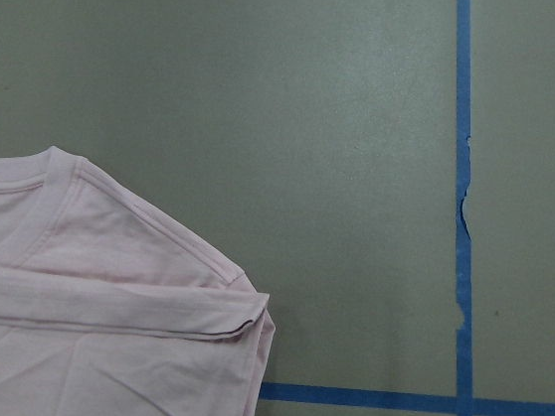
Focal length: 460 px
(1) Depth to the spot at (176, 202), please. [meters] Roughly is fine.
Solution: about 0.31 meters
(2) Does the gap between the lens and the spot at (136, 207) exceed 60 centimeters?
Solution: nope
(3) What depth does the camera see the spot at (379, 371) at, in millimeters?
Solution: about 285 millimeters
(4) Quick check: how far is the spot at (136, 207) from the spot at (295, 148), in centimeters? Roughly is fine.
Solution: about 11 centimeters
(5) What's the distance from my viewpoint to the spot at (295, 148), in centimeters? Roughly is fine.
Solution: about 32 centimeters
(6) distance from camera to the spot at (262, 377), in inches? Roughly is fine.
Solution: about 11 inches
